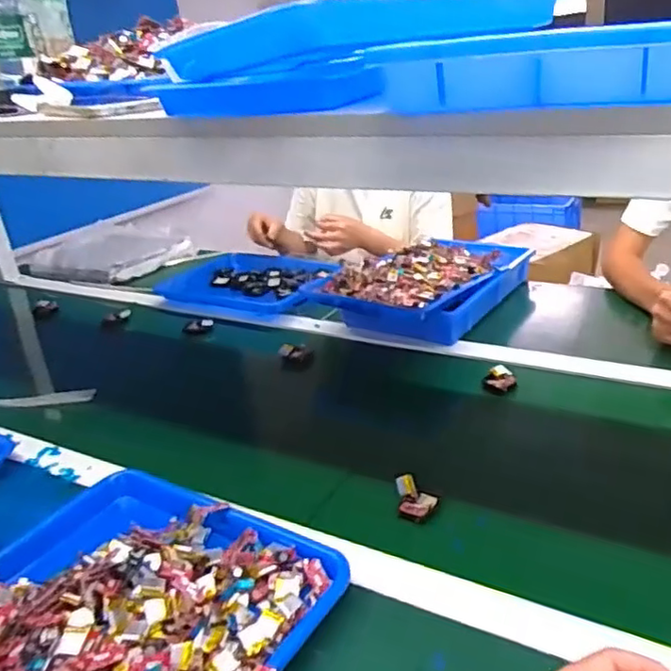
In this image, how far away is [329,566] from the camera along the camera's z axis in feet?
1.90

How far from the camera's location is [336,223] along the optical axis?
126.6 centimetres

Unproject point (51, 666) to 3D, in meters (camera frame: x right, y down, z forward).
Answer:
(-0.201, 0.236, 0.506)

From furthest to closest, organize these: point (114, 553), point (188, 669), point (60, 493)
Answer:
point (60, 493)
point (114, 553)
point (188, 669)

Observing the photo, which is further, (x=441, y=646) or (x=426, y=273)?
(x=426, y=273)

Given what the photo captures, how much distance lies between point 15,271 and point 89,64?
922 mm

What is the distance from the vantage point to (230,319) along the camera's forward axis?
114.6 cm

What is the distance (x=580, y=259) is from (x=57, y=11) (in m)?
2.13

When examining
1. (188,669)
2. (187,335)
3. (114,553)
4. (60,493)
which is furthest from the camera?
(187,335)

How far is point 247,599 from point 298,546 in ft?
0.19

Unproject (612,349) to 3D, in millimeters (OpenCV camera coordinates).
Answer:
(433, 21, 922)

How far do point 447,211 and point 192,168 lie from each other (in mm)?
876

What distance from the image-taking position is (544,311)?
111.8 centimetres

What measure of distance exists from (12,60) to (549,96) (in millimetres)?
734

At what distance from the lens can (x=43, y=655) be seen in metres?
0.52

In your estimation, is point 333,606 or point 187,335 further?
point 187,335

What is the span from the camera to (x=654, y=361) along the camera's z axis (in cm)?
88.6

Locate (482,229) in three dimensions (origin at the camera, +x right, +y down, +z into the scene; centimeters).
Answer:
(67.9, -49.3, 275.2)

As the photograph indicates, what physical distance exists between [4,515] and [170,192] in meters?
1.55

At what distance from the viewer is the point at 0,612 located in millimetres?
579

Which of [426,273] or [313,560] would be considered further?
[426,273]

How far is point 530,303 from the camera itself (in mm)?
1137

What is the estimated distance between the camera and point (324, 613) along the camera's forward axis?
538 millimetres
